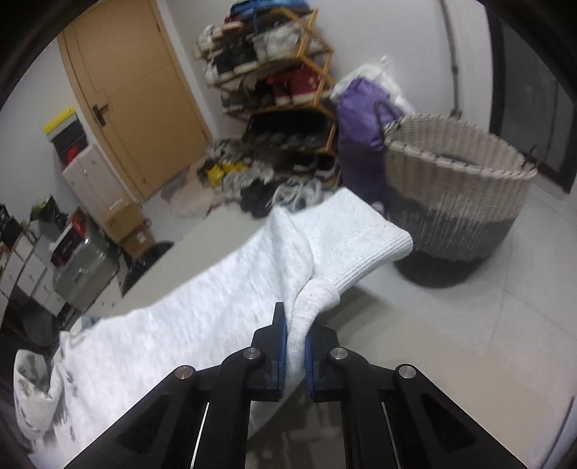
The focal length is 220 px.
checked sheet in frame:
No
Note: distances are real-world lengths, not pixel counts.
straight-line distance the spot at (123, 337) to the spot at (197, 295):
99 mm
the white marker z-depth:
White marker not visible
the spot at (240, 296) depth from viewpoint:
159 mm
the woven laundry basket camera range:
335 mm
distance the purple bag located at (360, 126) to the spot at (295, 345):
729 mm
